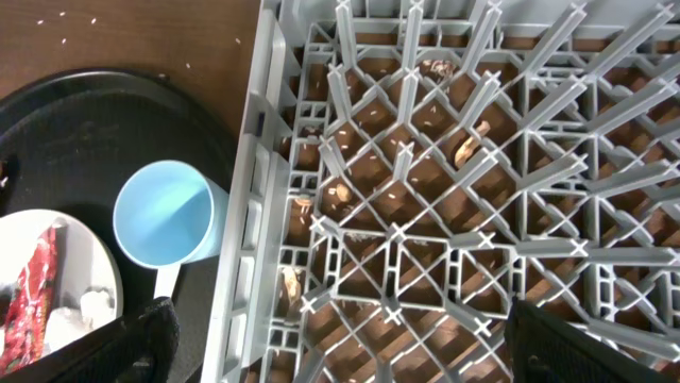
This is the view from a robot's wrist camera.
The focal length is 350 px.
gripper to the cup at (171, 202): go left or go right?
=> left
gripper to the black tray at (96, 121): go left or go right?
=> left
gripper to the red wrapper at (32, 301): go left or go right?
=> left
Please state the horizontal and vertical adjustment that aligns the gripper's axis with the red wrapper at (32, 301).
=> 28.2 cm left / 15.2 cm down
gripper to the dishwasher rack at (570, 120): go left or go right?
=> right
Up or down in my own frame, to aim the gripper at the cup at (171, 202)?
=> down
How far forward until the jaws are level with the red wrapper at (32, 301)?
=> 17.0 cm
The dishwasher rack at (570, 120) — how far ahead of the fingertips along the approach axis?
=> 22.7 cm
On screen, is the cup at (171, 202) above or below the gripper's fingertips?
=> above
